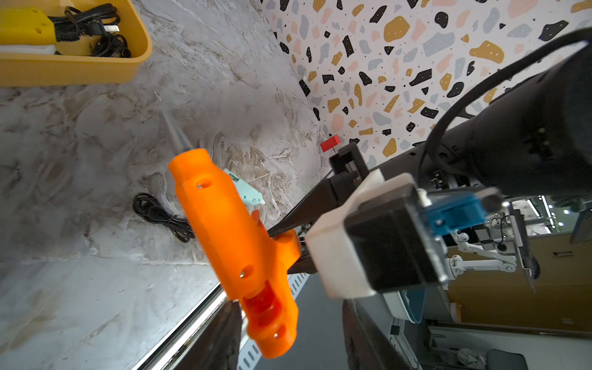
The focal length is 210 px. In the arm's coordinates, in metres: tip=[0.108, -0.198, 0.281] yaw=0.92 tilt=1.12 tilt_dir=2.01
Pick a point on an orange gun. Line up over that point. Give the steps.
Orange gun: at (251, 260)
Going straight down, the gripper lands at: (277, 309)
Error right in the picture ≈ -0.018 m
Error up in the picture ≈ 0.020 m
Picture right, in the arm's axes = (cos(yaw), sin(yaw)) = (cos(0.92), sin(0.92)) = (0.606, 0.796)
Picture up, in the arm's axes = (-sin(yaw), cos(yaw)) = (-0.796, 0.606)
Move = error right × picture right + error up × picture up = -0.018 × (0.606, 0.796) + 0.020 × (-0.796, 0.606) = (-0.027, -0.002) m
New position = tip + move = (0.108, -0.198) + (-0.027, -0.002) = (0.081, -0.200) m
Distance to move = √((-0.027)² + (-0.002)²) = 0.027 m
Already lined up (within 0.02 m)? 0.027 ≥ 0.02, so no
